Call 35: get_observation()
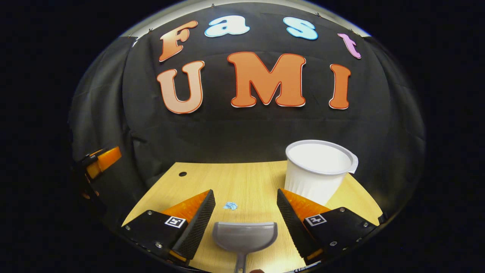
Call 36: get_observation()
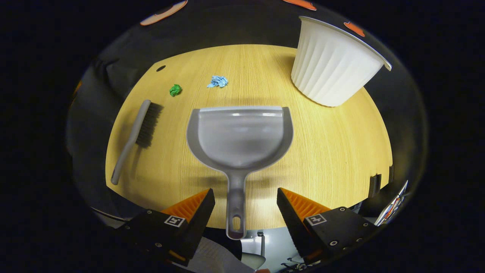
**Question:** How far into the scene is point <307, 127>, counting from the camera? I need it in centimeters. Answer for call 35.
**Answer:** 53

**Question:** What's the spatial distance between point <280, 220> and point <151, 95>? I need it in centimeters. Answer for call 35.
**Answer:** 86

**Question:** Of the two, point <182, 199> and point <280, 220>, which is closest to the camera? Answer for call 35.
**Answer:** point <280, 220>

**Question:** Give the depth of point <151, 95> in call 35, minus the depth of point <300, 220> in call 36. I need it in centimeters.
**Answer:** 42

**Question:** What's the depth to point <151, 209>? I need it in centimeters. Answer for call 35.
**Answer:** 32

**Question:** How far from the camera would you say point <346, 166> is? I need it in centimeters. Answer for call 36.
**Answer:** 19

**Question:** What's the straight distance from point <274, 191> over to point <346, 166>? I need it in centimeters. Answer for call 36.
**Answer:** 17

